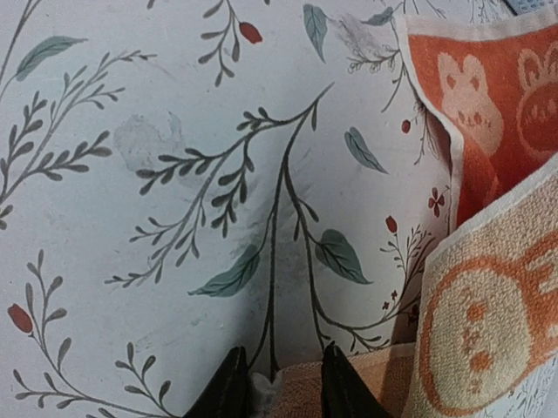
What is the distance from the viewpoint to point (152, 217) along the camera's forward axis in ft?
0.284

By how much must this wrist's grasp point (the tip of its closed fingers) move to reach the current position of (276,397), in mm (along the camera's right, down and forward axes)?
(-3, 20, 4)

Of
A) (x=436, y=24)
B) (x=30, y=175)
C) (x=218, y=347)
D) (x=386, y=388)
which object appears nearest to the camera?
(x=30, y=175)

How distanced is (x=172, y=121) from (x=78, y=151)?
0.106 feet

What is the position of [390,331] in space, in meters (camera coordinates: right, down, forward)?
(0.051, 0.058, 0.123)

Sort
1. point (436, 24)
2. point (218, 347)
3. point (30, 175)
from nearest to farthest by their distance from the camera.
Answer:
point (30, 175)
point (218, 347)
point (436, 24)

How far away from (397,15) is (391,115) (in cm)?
7.1

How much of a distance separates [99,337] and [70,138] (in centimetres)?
6.4

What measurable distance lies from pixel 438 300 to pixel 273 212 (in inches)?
2.64

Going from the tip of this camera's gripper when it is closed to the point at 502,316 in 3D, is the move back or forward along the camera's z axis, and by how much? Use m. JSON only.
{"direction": "back", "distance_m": 0.022}

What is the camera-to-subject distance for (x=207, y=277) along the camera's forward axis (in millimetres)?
93

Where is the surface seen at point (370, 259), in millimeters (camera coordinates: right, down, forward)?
(38, 22, 119)

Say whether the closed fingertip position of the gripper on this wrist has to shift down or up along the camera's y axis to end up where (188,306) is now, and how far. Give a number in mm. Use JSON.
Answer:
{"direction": "up", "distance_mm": 20}

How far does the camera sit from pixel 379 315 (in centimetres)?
12.1

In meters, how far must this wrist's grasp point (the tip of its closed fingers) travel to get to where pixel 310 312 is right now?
0.021

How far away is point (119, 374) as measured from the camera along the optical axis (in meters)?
0.078

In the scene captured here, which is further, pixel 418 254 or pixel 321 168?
pixel 418 254

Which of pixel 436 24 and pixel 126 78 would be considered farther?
pixel 436 24

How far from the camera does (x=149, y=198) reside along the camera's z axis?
0.086 metres

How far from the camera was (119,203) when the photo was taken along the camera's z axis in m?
0.082

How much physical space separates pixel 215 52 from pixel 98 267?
84mm

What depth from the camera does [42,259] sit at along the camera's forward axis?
71 mm

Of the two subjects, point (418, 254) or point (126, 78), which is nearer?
point (126, 78)

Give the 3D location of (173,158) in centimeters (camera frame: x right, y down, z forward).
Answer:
(-3.4, -1.6, 9.0)

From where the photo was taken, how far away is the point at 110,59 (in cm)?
8.1

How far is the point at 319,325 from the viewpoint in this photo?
10.8 centimetres

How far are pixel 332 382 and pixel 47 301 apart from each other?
9.2cm
